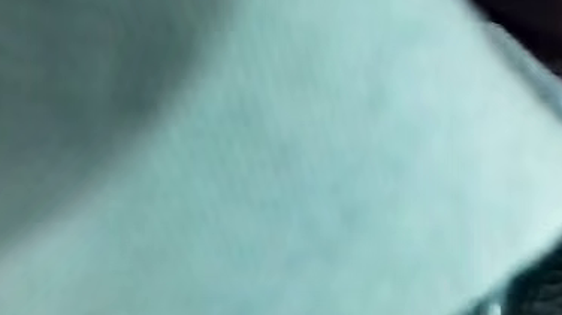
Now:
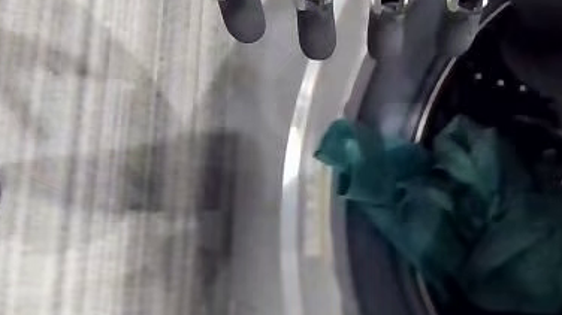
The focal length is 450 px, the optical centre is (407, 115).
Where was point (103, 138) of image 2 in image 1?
out of view
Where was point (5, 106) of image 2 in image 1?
out of view
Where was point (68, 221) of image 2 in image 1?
out of view
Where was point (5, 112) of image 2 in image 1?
out of view
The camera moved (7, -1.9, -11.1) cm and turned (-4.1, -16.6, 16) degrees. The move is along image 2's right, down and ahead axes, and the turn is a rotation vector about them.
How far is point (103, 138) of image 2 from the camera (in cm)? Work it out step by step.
In image 1: out of view, so can't triangulate
Depth ≈ 53.2 cm
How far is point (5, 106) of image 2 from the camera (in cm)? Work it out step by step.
In image 1: out of view, so can't triangulate
Depth ≈ 48.6 cm
